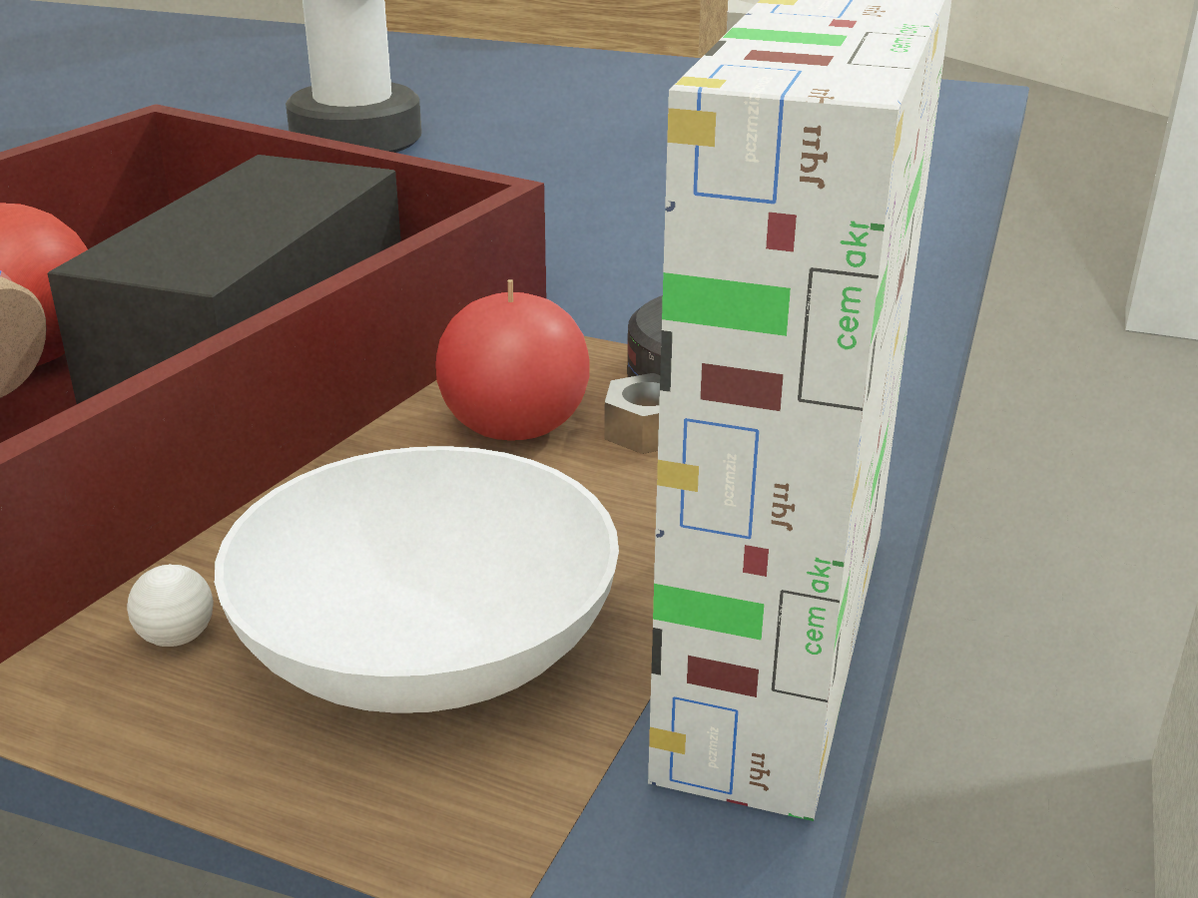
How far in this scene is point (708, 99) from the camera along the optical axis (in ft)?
1.02

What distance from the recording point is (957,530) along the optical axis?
6.228 feet

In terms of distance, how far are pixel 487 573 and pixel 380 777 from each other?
0.363ft

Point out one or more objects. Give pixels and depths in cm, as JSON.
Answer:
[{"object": "box", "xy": [781, 378], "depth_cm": 34.2}]

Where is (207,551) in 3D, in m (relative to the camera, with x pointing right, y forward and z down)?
(-0.162, 0.543, 0.042)

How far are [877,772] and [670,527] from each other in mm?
1188

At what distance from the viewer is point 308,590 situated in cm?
50.1

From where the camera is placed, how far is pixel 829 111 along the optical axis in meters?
0.30

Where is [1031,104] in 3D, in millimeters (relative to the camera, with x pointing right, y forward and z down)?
(1268, 3835, -1010)

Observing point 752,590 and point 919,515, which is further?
point 919,515

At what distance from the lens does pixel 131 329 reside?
60.6cm

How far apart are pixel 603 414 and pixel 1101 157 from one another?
123.71 inches

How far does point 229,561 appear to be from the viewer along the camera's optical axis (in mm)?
468

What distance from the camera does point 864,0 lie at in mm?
400

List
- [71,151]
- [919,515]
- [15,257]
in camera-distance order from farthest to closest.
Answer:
[71,151] > [15,257] > [919,515]

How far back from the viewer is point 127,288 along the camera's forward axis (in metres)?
0.59

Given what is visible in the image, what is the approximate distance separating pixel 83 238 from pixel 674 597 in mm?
574

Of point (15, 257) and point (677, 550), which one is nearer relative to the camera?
point (677, 550)
